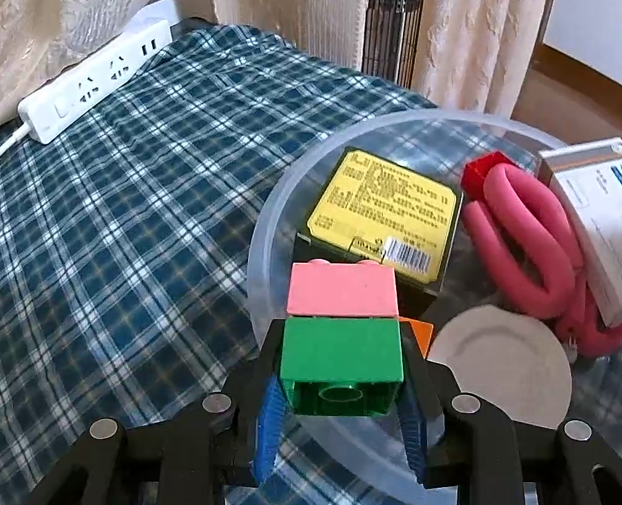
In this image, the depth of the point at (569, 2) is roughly 1.50 m.
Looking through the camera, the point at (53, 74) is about 0.26 m away.
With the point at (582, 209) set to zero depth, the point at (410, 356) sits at -0.06 m.
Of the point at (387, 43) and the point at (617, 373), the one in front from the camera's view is the point at (617, 373).
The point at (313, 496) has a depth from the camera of 0.13 m.
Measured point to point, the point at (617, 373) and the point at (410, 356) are 0.15 m apart.
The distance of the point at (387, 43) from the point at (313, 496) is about 0.59 m.
